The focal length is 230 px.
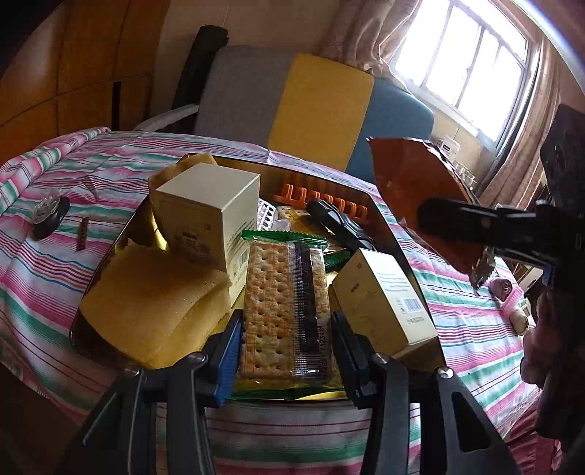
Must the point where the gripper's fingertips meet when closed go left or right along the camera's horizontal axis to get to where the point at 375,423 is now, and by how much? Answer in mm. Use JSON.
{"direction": "right", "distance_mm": 26}

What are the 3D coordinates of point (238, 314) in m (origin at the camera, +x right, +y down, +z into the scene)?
(-0.025, 0.030, 0.107)

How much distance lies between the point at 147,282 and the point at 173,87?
1484 millimetres

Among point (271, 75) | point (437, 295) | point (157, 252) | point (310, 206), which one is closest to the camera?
point (157, 252)

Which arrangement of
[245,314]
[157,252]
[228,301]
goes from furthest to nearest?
[228,301]
[157,252]
[245,314]

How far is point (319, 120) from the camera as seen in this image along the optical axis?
0.856 m

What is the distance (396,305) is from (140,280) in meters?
0.181

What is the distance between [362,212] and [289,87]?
2.752ft

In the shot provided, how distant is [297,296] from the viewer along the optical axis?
11.8cm

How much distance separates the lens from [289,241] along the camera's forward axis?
141 mm

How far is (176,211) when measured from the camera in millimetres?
128

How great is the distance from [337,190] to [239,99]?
0.841 meters

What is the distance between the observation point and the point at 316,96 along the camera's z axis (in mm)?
802

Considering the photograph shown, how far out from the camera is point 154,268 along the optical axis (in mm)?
126

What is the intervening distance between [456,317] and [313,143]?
89.6 cm

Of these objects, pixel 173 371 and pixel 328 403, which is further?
pixel 328 403

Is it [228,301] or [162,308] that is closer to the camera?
[162,308]

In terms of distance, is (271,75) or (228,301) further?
(271,75)

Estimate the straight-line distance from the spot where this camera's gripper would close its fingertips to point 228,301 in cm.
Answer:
5.4

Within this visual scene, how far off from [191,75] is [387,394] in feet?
4.209

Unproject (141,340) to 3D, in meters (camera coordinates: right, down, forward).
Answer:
(-0.078, 0.046, 0.096)

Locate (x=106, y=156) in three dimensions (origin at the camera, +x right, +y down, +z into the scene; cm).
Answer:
(-37.7, -20.6, 31.8)

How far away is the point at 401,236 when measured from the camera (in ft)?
1.216

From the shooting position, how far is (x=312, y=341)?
103 mm

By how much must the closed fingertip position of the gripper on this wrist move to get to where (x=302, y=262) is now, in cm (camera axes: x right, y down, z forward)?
(0.9, -3.1, 0.1)

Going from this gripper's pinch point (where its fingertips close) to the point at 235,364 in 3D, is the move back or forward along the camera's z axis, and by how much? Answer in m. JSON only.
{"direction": "back", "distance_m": 0.042}

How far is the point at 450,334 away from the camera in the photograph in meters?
0.234
